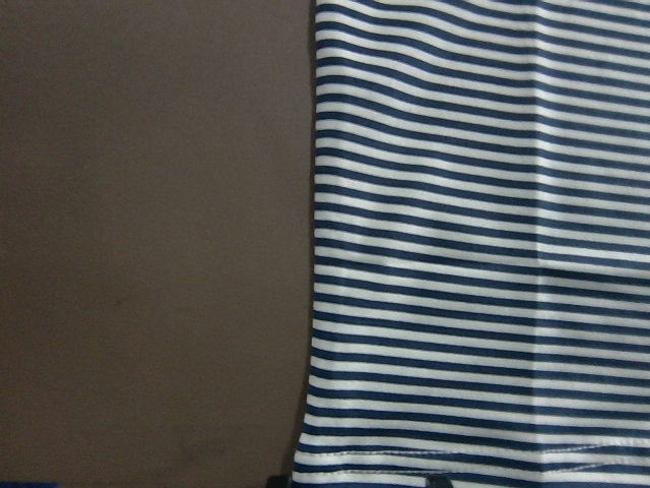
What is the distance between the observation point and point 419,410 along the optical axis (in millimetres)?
169

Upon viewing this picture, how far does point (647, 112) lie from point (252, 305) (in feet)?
0.555

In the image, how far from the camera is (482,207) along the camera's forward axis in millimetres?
176

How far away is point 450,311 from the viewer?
17.2 cm

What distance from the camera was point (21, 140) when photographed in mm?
160

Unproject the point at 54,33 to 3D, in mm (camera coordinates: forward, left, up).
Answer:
(162, 94, 74)

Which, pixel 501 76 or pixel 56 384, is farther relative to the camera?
pixel 501 76

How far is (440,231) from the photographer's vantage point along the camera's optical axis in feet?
0.569

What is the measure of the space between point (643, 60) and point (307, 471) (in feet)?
0.659

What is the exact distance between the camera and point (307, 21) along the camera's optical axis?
0.564ft

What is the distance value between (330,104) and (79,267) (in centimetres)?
10.4

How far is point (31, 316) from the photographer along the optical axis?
6.21 inches

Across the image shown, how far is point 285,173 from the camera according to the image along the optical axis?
16.8 centimetres

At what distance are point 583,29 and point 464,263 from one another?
10.4 cm

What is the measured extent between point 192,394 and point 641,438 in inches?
6.57

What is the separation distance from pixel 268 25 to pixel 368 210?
7.6 cm

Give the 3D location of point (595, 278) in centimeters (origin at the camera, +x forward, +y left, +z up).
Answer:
(17.8, -10.2, -1.2)

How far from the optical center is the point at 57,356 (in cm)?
15.8

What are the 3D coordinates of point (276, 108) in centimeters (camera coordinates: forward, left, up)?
(16.9, 1.7, 4.9)

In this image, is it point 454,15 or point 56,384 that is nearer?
point 56,384
